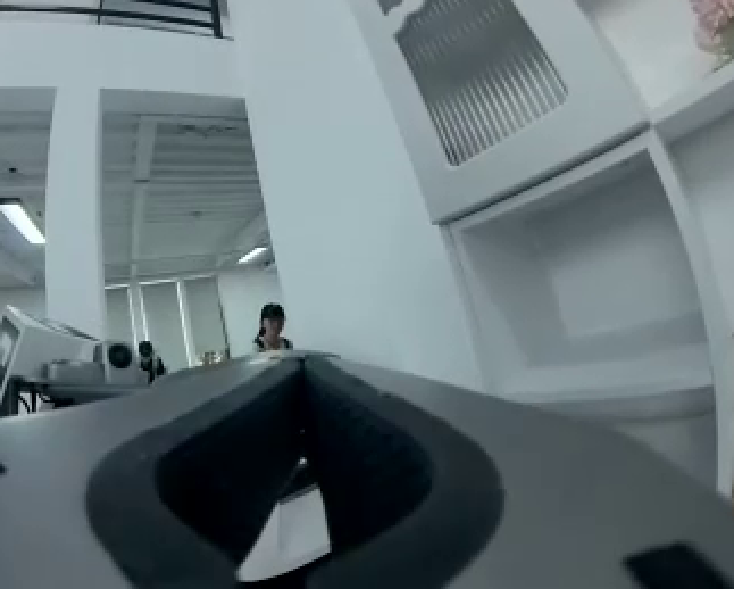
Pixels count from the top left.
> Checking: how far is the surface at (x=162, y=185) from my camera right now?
264.2 cm
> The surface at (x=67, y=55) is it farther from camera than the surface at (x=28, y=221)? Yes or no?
no
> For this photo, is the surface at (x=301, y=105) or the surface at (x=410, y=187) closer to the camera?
the surface at (x=410, y=187)
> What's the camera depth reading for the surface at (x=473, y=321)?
48.5 cm
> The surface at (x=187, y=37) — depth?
136.0 cm
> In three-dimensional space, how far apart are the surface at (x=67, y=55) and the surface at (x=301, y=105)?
124.3 cm
